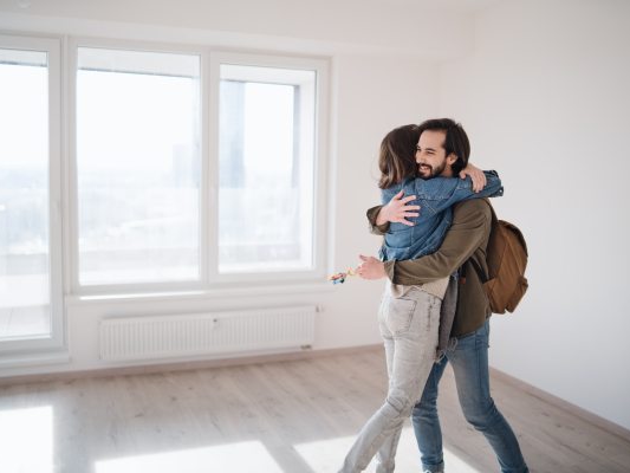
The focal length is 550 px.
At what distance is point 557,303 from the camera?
3.43 meters

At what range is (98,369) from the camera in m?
3.88

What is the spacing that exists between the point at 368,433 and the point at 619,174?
2.05 metres

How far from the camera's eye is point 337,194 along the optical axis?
14.3 ft

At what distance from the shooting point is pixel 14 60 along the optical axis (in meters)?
3.69

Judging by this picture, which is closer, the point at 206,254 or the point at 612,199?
the point at 612,199

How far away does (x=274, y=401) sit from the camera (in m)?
3.45

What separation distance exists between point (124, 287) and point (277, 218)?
48.9 inches

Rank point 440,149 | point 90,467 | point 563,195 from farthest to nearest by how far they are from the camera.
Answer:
1. point 563,195
2. point 90,467
3. point 440,149

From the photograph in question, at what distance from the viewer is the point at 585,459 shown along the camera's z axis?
273 cm

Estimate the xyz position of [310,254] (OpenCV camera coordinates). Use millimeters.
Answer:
(-38, 149, 4498)

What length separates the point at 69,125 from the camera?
380 cm

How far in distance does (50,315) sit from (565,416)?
3.41 meters

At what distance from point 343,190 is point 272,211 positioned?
1.91ft

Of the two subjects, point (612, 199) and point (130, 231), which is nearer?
point (612, 199)

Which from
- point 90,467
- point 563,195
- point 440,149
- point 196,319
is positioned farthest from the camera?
point 196,319

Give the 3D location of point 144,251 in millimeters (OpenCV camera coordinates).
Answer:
(-1236, 107, 4063)

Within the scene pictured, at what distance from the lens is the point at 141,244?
4052 mm

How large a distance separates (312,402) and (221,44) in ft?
8.47

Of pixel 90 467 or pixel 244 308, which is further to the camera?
pixel 244 308

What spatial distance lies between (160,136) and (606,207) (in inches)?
117

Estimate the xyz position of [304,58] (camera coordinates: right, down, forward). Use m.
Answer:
(-0.08, -1.38, 4.30)

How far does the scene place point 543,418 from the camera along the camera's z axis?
3.23m
